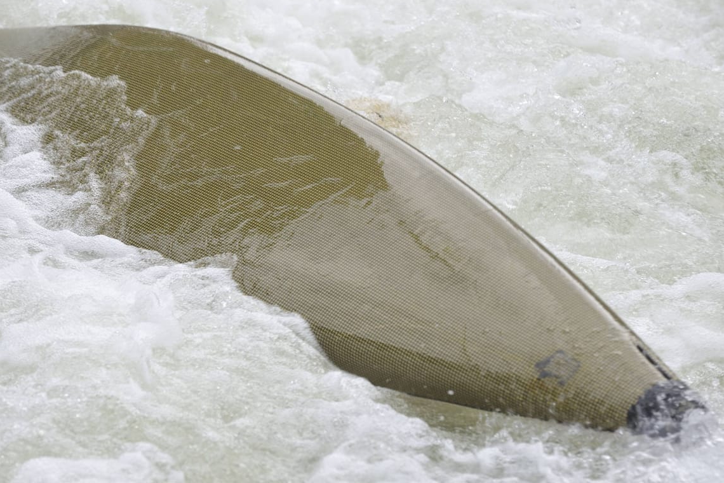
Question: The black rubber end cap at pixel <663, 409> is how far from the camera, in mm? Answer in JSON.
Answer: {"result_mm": 3575}

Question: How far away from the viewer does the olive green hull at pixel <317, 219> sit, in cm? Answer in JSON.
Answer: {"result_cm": 417.4}

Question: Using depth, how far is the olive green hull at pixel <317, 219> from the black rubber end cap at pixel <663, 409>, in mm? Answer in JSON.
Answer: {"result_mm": 1196}

